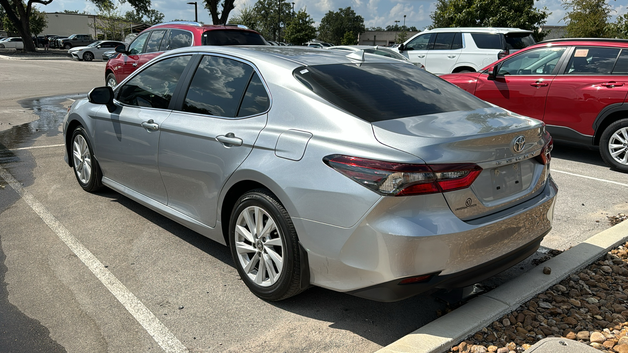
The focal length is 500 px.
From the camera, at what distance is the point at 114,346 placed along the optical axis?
9.26ft

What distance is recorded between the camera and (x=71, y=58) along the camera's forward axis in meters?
38.7

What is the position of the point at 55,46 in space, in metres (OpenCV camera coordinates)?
(-30.42, -15.37, 58.85)

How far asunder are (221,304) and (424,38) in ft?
42.0

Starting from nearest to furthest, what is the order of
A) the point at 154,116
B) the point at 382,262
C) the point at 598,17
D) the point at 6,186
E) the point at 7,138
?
the point at 382,262 → the point at 154,116 → the point at 6,186 → the point at 7,138 → the point at 598,17

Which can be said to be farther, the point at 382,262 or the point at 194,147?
the point at 194,147

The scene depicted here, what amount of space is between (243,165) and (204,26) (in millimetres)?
7634

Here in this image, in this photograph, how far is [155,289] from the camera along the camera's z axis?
3.47 meters

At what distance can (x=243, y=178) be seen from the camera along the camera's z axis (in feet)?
10.6

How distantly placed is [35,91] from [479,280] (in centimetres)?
1561

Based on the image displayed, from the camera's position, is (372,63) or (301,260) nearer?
(301,260)

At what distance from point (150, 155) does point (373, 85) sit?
6.47 feet

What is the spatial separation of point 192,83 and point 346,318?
2161mm

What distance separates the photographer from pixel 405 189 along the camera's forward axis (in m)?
2.55

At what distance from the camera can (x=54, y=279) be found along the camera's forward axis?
11.7ft

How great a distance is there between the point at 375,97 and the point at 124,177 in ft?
8.60

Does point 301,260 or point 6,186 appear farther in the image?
point 6,186

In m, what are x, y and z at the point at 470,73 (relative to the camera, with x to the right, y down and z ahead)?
(2.78, -1.83, 8.87)

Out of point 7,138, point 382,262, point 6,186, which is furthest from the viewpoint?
point 7,138

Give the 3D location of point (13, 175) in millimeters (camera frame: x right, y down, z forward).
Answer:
(-3638, -14, 6048)

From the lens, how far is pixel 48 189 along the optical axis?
555cm

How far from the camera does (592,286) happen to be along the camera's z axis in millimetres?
3541

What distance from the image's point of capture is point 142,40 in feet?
38.3
